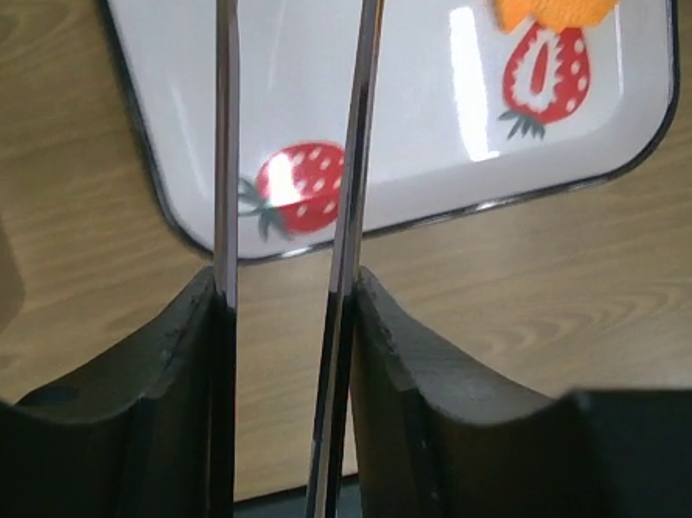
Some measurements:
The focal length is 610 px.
For the part of the white strawberry-print tray at (490, 117) to be deleted by the crop, which half of the frame should be trimmed off, right or left?
Right

With x growing to the right, is centre_x minus the white strawberry-print tray at (490, 117)'s x greater than zero?
No

